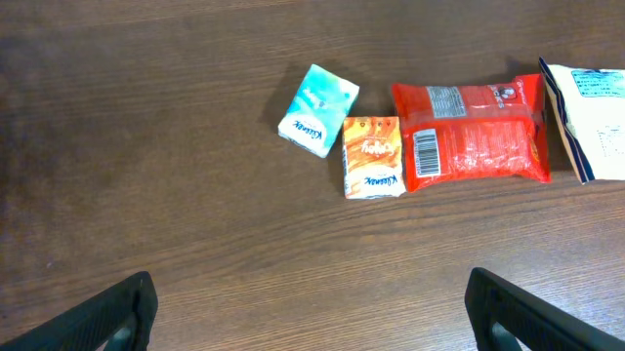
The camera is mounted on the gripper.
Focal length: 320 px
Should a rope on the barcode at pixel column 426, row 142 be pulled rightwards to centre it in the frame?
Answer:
no
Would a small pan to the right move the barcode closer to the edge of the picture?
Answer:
no
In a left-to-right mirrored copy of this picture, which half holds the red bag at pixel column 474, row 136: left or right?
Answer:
left
